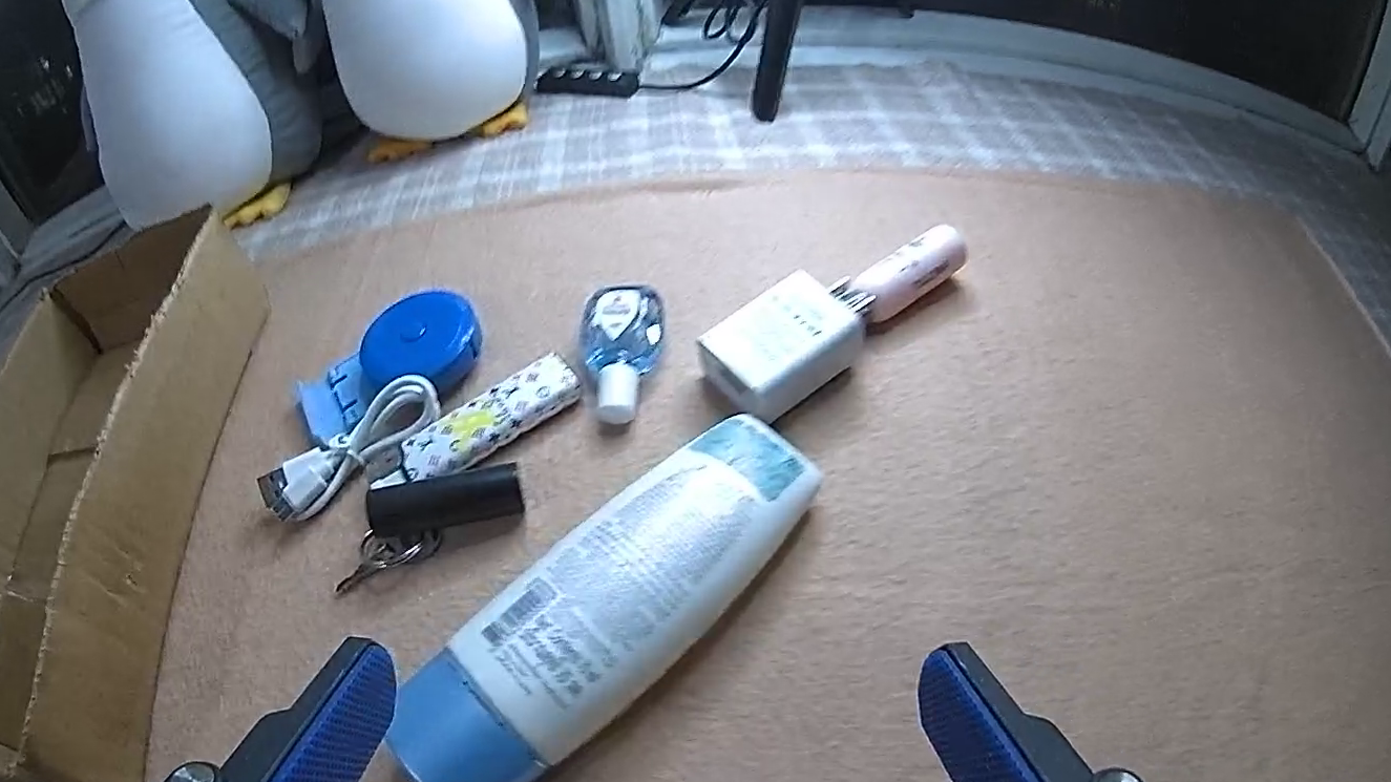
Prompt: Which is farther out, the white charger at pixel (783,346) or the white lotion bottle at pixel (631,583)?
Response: white charger

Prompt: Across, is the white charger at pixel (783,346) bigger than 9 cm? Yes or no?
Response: No

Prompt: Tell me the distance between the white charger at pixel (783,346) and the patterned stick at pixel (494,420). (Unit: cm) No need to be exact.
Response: 10

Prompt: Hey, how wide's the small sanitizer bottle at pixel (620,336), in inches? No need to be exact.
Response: 1

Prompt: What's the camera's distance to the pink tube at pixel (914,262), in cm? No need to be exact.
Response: 23

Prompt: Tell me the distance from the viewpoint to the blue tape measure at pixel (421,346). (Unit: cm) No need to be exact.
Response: 23

